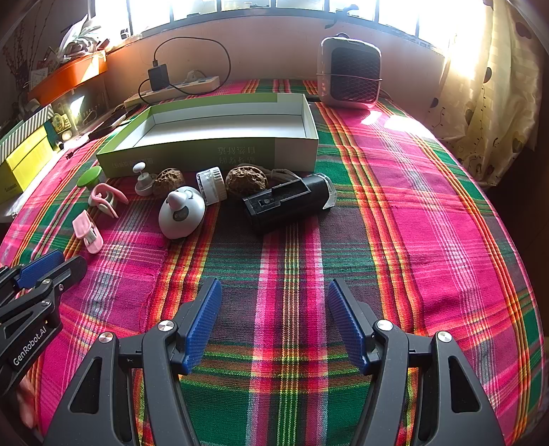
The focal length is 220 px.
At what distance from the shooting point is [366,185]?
0.189 metres

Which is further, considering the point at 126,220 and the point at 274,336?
the point at 126,220

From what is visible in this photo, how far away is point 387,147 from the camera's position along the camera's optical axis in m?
0.244

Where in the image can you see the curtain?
[487,78]

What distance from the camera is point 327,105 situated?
1.112 feet

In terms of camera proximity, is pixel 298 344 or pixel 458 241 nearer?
pixel 298 344

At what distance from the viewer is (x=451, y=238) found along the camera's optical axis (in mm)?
147

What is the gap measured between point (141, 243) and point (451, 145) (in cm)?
77.6

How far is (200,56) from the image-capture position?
0.440m

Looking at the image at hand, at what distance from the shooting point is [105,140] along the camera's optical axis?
289 mm

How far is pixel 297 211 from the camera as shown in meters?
0.149

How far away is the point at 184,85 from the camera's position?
41.0cm

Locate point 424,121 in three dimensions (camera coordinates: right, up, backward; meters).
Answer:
(0.502, 0.343, -0.547)

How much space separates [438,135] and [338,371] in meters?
0.746

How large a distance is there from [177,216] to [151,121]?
0.814 feet

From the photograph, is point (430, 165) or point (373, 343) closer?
point (373, 343)

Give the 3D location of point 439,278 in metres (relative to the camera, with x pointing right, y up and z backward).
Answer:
(0.121, -0.040, -0.122)

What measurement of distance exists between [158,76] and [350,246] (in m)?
0.563

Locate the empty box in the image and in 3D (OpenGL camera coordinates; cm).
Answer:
(210, 151), at (-5.7, 6.5, -18.3)
